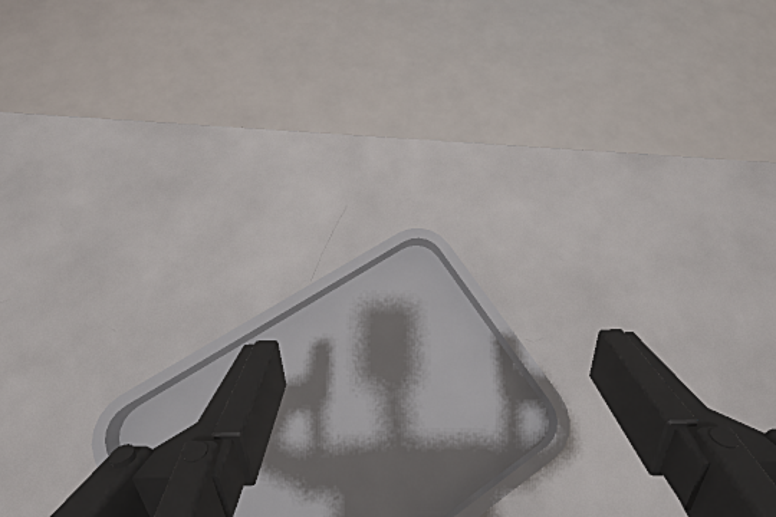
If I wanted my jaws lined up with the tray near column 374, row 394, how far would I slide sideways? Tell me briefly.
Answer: Approximately 0.023 m left.
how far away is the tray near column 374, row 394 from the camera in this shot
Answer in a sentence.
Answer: I'd estimate 0.240 m.
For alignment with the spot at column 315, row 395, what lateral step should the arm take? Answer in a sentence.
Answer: It comes to 0.056 m left.
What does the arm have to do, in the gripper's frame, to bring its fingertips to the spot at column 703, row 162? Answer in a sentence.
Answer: That's 0.207 m right, 0.010 m up and 0.200 m forward.
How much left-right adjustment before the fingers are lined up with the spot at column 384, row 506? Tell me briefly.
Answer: Around 0.017 m left.
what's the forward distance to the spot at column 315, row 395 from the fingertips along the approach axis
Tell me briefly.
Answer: Still 0.082 m.
